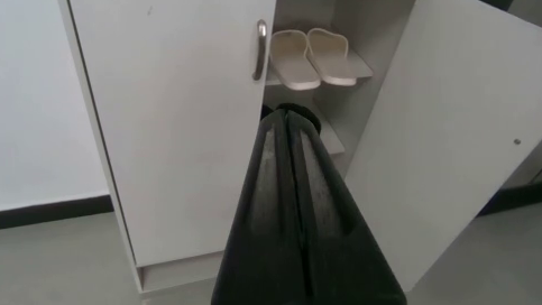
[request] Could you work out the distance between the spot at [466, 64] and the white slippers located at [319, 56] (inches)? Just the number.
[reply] 9.1
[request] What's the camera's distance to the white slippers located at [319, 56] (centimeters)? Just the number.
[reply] 63.2
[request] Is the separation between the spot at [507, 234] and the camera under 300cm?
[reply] yes
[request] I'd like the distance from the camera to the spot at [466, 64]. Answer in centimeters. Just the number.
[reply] 48.4
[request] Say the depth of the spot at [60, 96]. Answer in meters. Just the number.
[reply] 0.705
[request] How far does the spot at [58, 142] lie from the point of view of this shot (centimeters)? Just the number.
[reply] 77.9
